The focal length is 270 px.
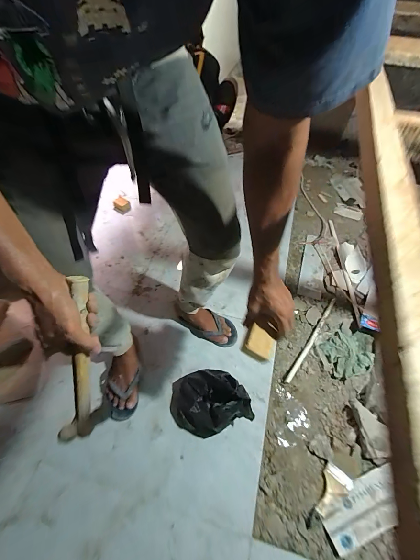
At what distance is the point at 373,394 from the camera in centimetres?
88.3

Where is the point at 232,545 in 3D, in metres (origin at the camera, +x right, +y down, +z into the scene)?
(0.056, 0.668, 0.669)

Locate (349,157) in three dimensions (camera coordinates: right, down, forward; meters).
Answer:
(0.999, -0.873, 1.902)

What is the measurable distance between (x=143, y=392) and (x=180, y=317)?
0.30m

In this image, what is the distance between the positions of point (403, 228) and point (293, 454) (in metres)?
0.77

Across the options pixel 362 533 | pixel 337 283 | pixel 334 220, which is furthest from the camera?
pixel 334 220

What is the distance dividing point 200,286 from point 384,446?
0.70m

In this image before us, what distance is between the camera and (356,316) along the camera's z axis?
1.07m

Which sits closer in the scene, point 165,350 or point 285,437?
point 285,437

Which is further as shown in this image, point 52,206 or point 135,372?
point 135,372

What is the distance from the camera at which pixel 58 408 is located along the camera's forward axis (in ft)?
2.90

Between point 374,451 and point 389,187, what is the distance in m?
0.80

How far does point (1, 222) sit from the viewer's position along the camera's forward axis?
1.130ft

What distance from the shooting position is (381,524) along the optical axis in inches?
26.94

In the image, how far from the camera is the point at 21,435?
0.84 m

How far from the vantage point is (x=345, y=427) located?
0.85m

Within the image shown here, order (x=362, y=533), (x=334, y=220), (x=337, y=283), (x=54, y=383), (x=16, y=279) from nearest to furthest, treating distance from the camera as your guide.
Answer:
(x=16, y=279)
(x=362, y=533)
(x=54, y=383)
(x=337, y=283)
(x=334, y=220)

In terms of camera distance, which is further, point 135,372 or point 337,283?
point 337,283

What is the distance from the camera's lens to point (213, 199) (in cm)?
53.4

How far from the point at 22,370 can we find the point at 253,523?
863 mm

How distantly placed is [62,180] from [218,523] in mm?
880

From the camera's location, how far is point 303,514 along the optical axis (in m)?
0.72

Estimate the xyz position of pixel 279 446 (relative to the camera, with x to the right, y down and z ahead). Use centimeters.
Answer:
(21.1, 50.7, 80.9)
